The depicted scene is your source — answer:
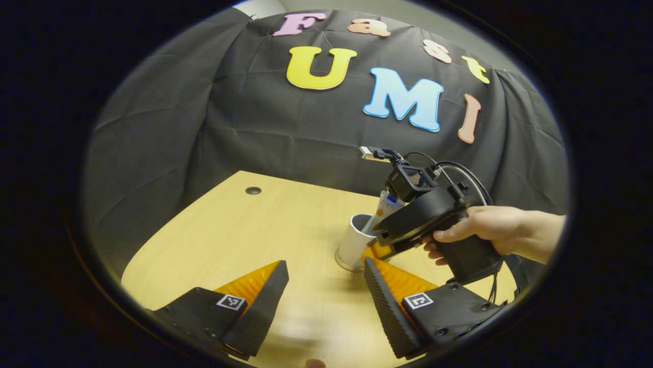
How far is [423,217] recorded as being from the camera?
157mm

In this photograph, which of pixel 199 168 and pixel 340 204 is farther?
pixel 199 168

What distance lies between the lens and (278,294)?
0.11 meters

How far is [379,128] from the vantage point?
0.71 m

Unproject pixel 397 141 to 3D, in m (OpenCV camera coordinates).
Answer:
(0.351, -0.262, 0.724)

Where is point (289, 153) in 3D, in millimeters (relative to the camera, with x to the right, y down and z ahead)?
(-186, -196, 783)

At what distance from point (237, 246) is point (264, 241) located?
0.235 ft

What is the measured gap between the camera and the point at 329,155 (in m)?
0.78

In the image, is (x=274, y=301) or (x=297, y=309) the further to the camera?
(x=297, y=309)

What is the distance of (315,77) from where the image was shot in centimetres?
64.3

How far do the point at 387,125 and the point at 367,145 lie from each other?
155mm

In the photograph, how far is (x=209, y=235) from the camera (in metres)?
0.33

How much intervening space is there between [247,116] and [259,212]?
60.7 cm

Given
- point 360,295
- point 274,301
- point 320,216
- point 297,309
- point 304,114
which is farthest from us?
point 304,114

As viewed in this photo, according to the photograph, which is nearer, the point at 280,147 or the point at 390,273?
the point at 390,273

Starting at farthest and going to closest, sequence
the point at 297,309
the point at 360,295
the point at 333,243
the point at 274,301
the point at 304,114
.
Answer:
1. the point at 304,114
2. the point at 333,243
3. the point at 360,295
4. the point at 297,309
5. the point at 274,301

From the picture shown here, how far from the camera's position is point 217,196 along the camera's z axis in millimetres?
499

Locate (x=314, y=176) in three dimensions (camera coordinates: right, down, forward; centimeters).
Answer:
(-6.2, -6.9, 81.9)

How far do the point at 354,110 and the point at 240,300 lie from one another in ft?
2.68

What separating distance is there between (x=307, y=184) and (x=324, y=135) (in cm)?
28.1

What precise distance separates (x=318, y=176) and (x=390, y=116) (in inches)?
19.72

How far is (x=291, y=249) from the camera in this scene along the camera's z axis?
14.49 inches

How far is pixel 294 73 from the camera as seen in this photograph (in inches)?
24.92
